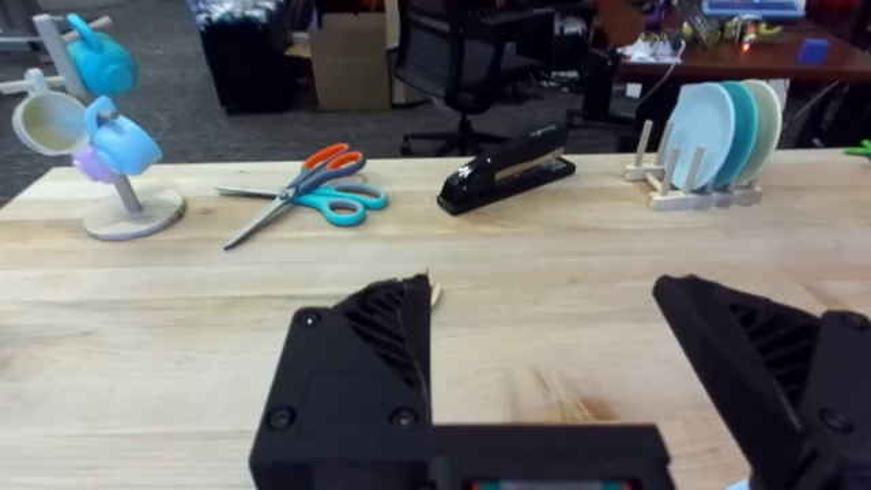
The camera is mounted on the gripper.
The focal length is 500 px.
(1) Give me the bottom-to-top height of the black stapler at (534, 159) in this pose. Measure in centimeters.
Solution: 5.7
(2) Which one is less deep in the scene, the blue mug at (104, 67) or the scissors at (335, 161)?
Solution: blue mug
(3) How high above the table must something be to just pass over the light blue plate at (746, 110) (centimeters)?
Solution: 11.8
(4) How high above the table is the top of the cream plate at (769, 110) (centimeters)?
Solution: 11.6
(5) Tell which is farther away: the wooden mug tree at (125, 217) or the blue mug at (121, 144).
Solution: wooden mug tree
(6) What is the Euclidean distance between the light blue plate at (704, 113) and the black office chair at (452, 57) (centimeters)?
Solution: 154.7
